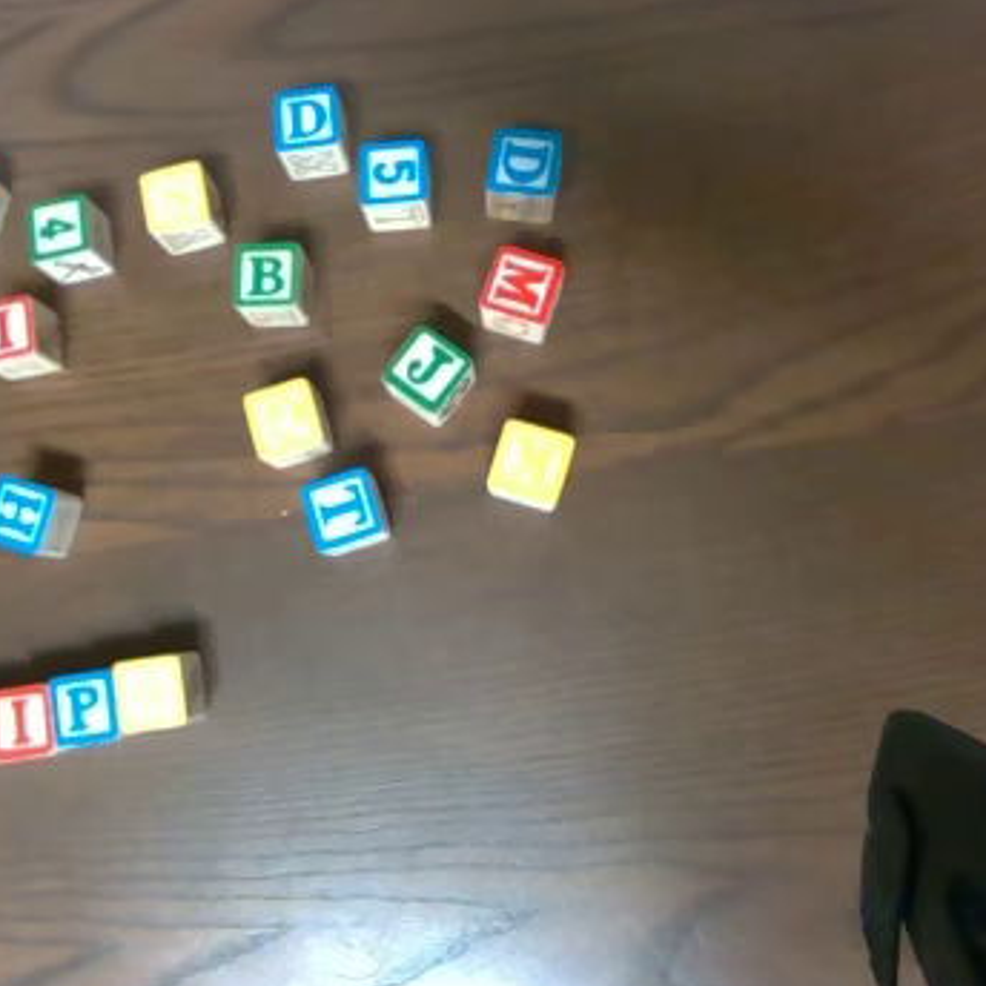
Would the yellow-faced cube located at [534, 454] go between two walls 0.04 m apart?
yes
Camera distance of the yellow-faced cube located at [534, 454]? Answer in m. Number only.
0.391
